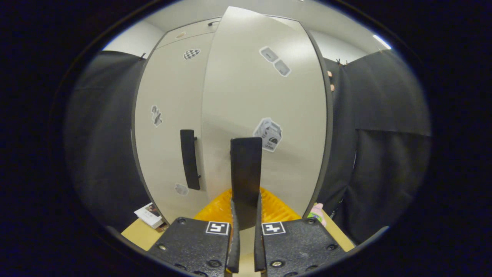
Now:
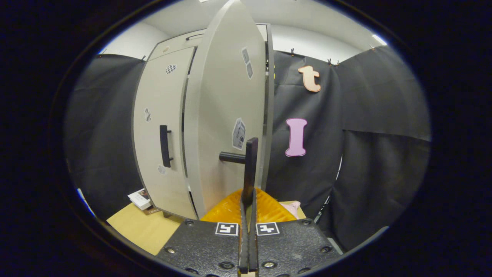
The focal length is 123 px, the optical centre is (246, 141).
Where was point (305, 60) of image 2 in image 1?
hidden
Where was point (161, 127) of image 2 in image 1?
[183, 132]
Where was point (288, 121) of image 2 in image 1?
hidden
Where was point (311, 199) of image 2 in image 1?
[328, 198]
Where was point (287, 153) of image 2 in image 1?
hidden
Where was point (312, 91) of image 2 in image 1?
hidden
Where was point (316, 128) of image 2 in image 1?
[333, 128]
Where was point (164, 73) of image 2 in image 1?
[181, 59]
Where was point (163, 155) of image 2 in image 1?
[187, 171]
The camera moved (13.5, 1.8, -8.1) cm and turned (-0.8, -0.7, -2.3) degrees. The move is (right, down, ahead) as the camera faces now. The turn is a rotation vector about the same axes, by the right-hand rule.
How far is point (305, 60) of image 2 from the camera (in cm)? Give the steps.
In image 1: hidden, so can't triangulate
Estimated depth ~ 78.1 cm
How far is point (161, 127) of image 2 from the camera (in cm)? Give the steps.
In image 1: (183, 132)
Lens distortion: too large to triangulate
Estimated depth ~ 30.6 cm
